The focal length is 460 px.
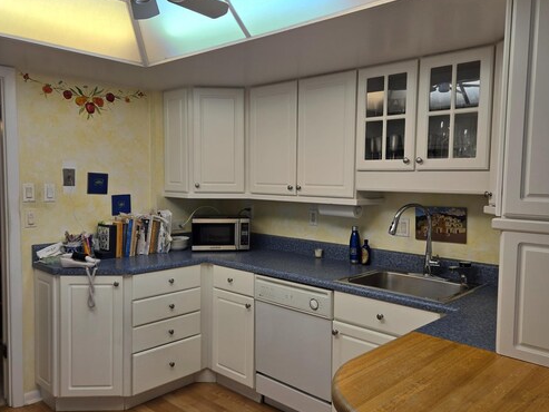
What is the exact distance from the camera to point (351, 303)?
7.79 feet

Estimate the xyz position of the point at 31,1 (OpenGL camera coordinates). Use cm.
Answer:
(-120, 101, -230)

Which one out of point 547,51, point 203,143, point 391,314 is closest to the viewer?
point 547,51

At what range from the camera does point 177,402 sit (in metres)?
2.95

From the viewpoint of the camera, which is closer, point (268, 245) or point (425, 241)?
point (425, 241)

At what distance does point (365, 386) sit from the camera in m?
1.25

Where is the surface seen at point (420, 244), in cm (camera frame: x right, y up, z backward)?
(88, -23, -278)

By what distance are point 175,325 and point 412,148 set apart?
6.05 ft

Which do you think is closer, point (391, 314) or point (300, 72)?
point (391, 314)

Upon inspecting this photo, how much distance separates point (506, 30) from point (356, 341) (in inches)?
61.3

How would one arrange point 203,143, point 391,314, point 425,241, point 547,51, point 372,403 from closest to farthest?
1. point 372,403
2. point 547,51
3. point 391,314
4. point 425,241
5. point 203,143

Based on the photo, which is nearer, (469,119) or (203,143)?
(469,119)

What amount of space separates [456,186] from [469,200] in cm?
33

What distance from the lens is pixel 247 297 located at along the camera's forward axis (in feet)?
9.54

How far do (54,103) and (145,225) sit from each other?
0.99m

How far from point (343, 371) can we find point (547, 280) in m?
0.68

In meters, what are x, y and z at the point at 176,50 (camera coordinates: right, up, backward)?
(-0.55, 0.86, -2.59)

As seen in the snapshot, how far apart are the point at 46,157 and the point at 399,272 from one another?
2344 millimetres

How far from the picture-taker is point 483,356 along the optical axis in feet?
4.92

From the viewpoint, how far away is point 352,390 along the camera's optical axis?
4.03 ft

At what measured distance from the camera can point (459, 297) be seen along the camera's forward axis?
7.28 feet

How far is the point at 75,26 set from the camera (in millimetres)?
2486

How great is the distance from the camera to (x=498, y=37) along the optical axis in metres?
2.13
